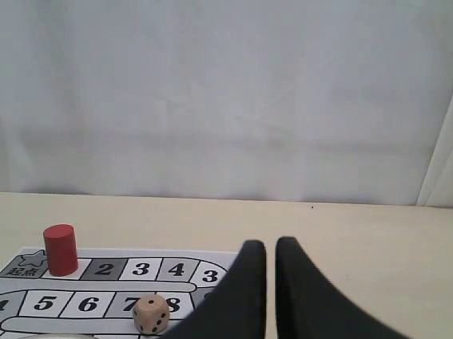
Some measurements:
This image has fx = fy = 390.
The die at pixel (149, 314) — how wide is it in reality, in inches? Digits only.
1.4

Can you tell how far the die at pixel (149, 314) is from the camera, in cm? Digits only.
39.9

